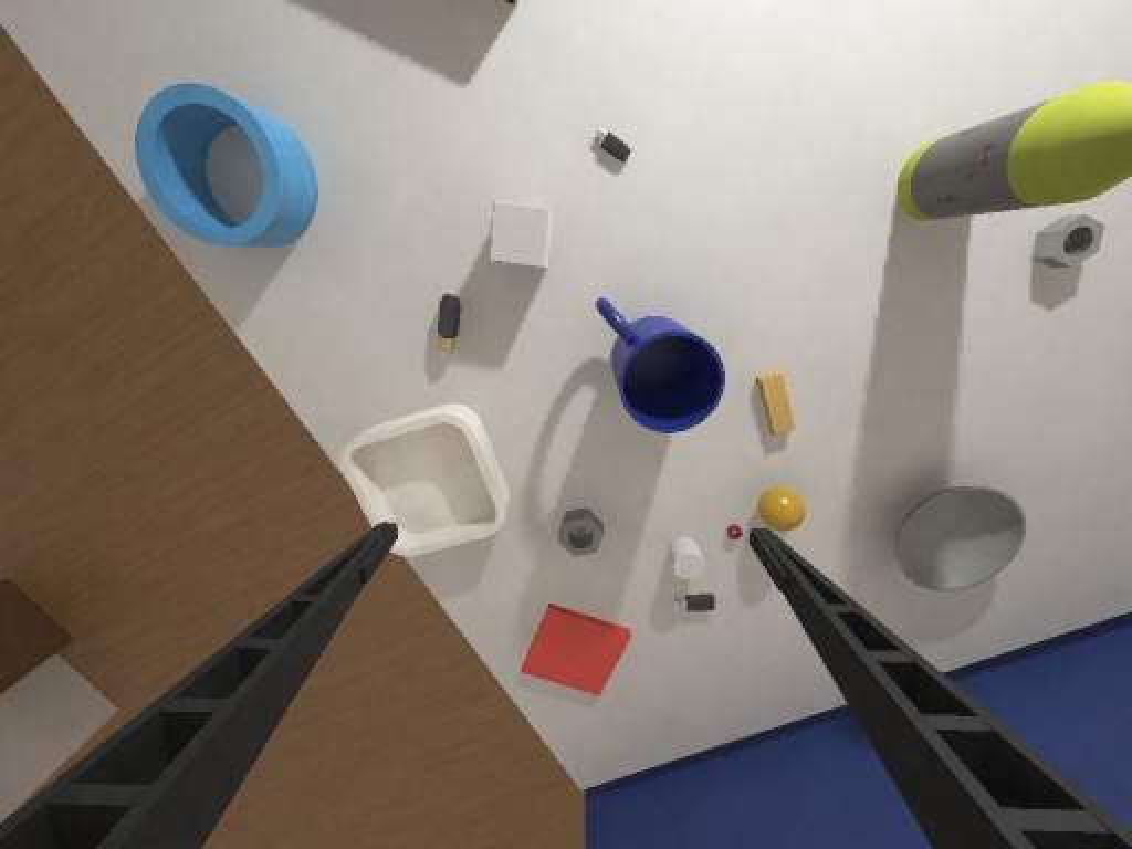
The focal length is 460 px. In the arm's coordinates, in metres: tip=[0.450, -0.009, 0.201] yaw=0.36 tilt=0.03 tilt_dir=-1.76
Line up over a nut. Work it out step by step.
Nut: at (575, 540)
Spot straight below the gripper: (579, 339)
Gap right in the picture ~ 0.001 m
Gap up in the picture ~ -0.194 m
Picture right, in the arm's axes = (cos(yaw), sin(yaw)) = (cos(0.36), sin(0.36)) = (0.936, 0.352)
Picture up, in the arm's axes = (-sin(yaw), cos(yaw)) = (-0.352, 0.936)
Move = gap right * picture right + gap up * picture up = 0.001 * (0.936, 0.352) + (-0.194) * (-0.352, 0.936) = (0.069, -0.181) m
New position = tip + move = (0.450, -0.009) + (0.069, -0.181) = (0.519, -0.190) m
Distance to move = sqrt(0.069**2 + (-0.181)**2) = 0.194 m
Already lined up (within 0.02 m)? 0.194 >= 0.02, so no
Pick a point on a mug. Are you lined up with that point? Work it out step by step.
Mug: at (664, 372)
Spot straight below the gripper: (579, 339)
Gap right in the picture ~ 0.073 m
Gap up in the picture ~ -0.027 m
Picture right, in the arm's axes = (cos(yaw), sin(yaw)) = (cos(0.36), sin(0.36)) = (0.936, 0.352)
Picture up, in the arm's axes = (-sin(yaw), cos(yaw)) = (-0.352, 0.936)
Move = gap right * picture right + gap up * picture up = 0.073 * (0.936, 0.352) + (-0.027) * (-0.352, 0.936) = (0.078, 0.000) m
New position = tip + move = (0.450, -0.009) + (0.078, 0.000) = (0.528, -0.009) m
Distance to move = sqrt(0.078**2 + 0.000**2) = 0.078 m
Lined up (within 0.02 m)? 0.078 >= 0.02, so no
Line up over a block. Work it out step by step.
Block: at (520, 235)
Spot straight below the gripper: (579, 339)
Gap right in the picture ~ -0.043 m
Gap up in the picture ~ 0.080 m
Picture right, in the arm's axes = (cos(yaw), sin(yaw)) = (cos(0.36), sin(0.36)) = (0.936, 0.352)
Picture up, in the arm's axes = (-sin(yaw), cos(yaw)) = (-0.352, 0.936)
Move = gap right * picture right + gap up * picture up = -0.043 * (0.936, 0.352) + 0.080 * (-0.352, 0.936) = (-0.068, 0.060) m
New position = tip + move = (0.450, -0.009) + (-0.068, 0.060) = (0.382, 0.051) m
Distance to move = sqrt((-0.068)**2 + 0.060**2) = 0.091 m
Already lined up (within 0.02 m)? 0.091 >= 0.02, so no
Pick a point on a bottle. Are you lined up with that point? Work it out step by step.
Bottle: at (1024, 158)
Spot straight below the gripper: (579, 339)
Gap right in the picture ~ 0.237 m
Gap up in the picture ~ 0.117 m
Picture right, in the arm's axes = (cos(yaw), sin(yaw)) = (cos(0.36), sin(0.36)) = (0.936, 0.352)
Picture up, in the arm's axes = (-sin(yaw), cos(yaw)) = (-0.352, 0.936)
Move = gap right * picture right + gap up * picture up = 0.237 * (0.936, 0.352) + 0.117 * (-0.352, 0.936) = (0.181, 0.193) m
New position = tip + move = (0.450, -0.009) + (0.181, 0.193) = (0.631, 0.184) m
Distance to move = sqrt(0.181**2 + 0.193**2) = 0.265 m
Lined up (within 0.02 m)? 0.265 >= 0.02, so no
